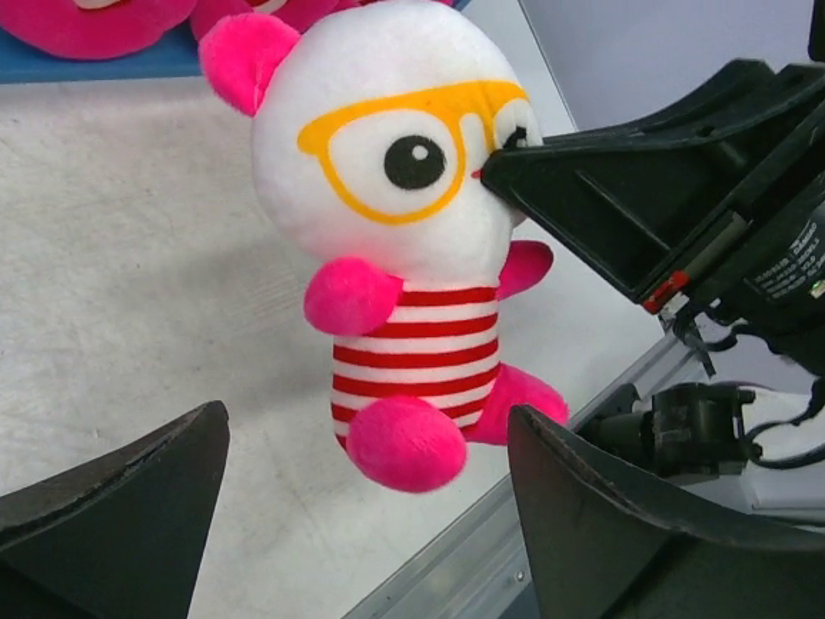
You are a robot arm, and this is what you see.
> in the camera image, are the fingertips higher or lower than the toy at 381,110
lower
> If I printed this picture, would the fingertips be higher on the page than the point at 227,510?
yes
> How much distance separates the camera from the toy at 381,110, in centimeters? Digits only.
18.4
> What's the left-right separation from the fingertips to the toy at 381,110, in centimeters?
right by 0.1
